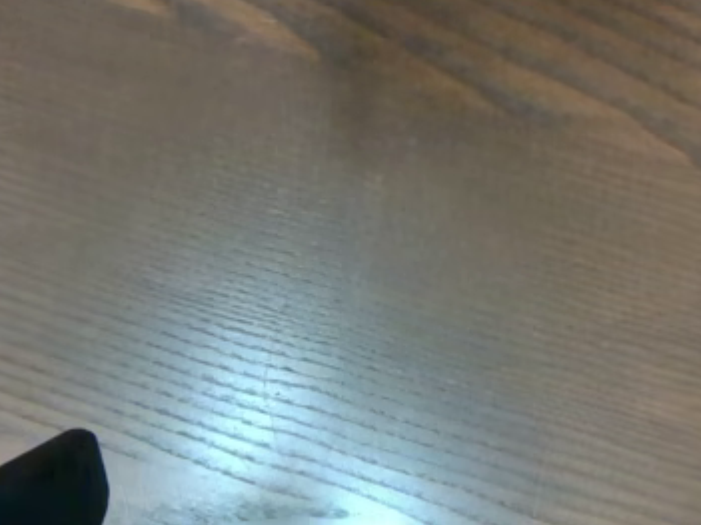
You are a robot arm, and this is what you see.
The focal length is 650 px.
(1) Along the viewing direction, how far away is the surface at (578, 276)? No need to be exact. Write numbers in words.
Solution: twenty-seven centimetres
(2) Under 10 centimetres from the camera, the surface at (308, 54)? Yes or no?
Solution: no
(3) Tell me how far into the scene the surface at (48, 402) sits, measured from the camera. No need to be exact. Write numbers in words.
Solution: twenty-eight centimetres
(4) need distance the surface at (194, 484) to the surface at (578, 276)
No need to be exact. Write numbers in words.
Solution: eighteen centimetres
